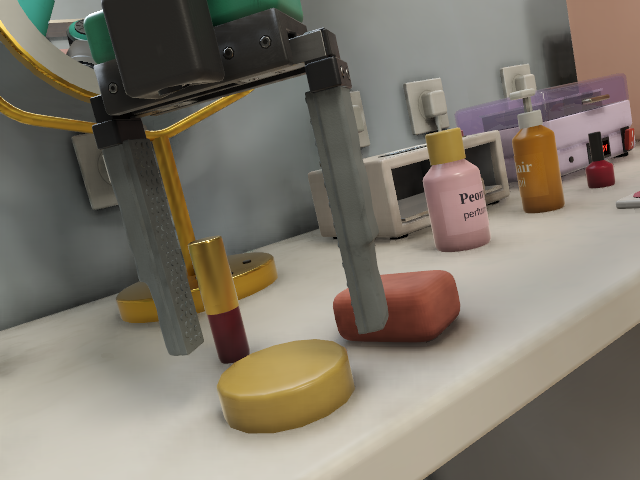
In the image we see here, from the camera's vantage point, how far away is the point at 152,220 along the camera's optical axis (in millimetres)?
241

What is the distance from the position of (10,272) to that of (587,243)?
54.8 cm

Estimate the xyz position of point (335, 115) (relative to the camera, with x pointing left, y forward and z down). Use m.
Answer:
(-0.006, 0.207, -0.047)

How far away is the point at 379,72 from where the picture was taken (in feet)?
2.787

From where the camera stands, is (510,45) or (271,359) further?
(510,45)

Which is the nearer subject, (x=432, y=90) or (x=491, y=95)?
(x=432, y=90)

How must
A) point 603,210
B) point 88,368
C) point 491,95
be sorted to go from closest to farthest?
point 88,368
point 603,210
point 491,95

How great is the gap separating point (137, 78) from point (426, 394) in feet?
0.540

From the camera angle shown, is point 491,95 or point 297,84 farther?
point 491,95

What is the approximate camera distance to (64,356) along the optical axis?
40.7cm

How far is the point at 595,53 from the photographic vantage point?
0.937m

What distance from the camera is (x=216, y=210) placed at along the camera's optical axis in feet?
2.292

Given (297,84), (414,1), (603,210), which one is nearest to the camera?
(603,210)

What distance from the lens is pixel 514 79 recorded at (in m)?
1.020

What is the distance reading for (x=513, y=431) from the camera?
73.6 cm

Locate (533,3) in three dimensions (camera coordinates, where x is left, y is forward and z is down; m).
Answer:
(-0.420, 1.068, -0.465)

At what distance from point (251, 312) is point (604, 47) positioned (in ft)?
2.732

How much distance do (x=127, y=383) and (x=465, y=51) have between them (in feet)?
2.789

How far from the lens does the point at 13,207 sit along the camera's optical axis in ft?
1.874

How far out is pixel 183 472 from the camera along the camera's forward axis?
20.6 cm

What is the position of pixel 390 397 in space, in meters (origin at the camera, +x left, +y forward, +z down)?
(-0.030, 0.228, 0.066)

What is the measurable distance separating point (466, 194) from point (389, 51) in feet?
1.617

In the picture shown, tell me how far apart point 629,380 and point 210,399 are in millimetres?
500
